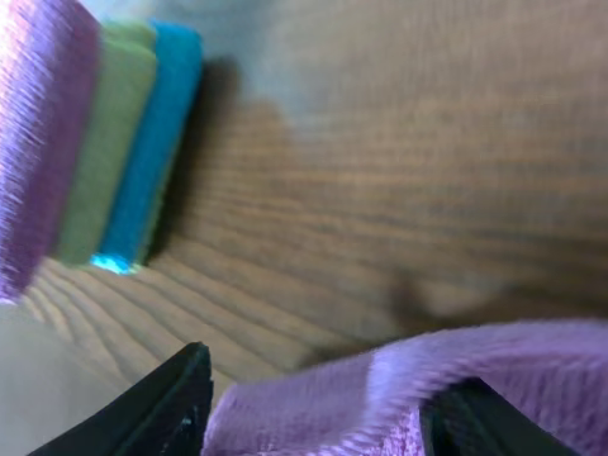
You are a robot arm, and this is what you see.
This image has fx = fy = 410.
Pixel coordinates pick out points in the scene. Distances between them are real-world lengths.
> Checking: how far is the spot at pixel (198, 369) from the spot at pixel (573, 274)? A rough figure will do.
about 9 cm
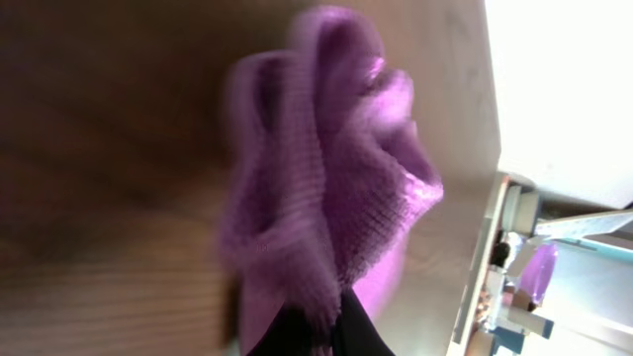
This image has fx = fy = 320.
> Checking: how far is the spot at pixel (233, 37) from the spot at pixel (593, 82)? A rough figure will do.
about 67 cm
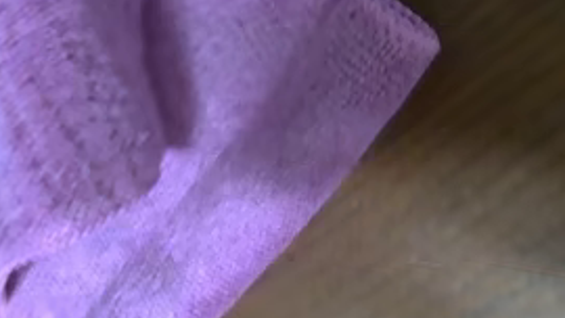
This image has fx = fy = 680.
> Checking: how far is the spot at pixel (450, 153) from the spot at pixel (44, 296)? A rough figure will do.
about 12 cm
